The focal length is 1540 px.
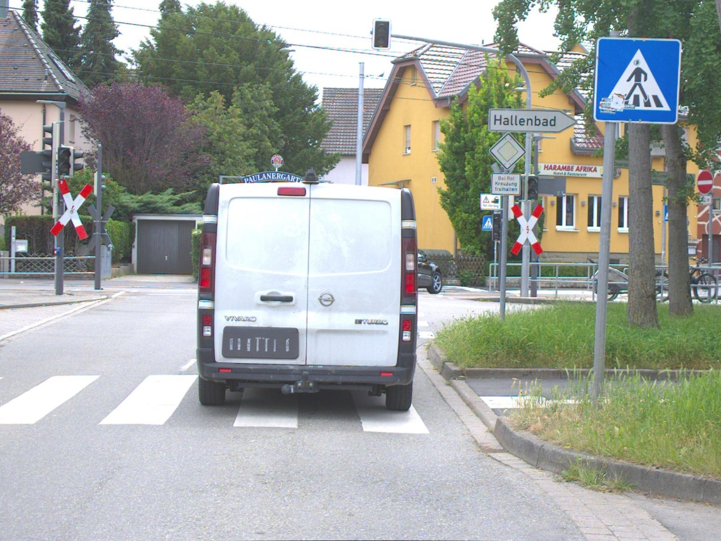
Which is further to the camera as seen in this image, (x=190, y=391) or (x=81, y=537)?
(x=190, y=391)

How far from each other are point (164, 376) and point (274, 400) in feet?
7.64

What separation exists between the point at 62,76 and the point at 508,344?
53.5 metres

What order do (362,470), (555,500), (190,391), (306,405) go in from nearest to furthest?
(555,500) → (362,470) → (306,405) → (190,391)

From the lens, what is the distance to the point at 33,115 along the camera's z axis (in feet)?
218

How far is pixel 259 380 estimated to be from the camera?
12.3 m

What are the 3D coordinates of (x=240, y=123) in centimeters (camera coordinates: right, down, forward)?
(-546, -666, 7024)

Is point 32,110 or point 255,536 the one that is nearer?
point 255,536

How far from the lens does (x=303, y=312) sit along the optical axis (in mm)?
12297

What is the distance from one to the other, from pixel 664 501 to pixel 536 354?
720 centimetres

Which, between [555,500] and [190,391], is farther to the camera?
[190,391]

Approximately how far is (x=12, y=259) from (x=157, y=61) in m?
25.3

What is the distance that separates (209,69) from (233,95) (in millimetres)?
5647

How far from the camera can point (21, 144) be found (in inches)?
2313

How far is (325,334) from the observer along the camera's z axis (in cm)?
1232

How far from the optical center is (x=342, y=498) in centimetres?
892

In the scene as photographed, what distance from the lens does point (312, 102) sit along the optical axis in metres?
77.3

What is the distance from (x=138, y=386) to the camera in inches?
590

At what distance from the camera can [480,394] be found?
14819 millimetres

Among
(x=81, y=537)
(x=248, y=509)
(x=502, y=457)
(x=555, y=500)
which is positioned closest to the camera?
(x=81, y=537)

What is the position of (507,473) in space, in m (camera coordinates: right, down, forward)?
(0.96, 1.32, 10.11)

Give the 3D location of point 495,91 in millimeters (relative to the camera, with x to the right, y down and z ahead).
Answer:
(5547, -7281, 63343)

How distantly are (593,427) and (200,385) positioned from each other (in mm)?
5266
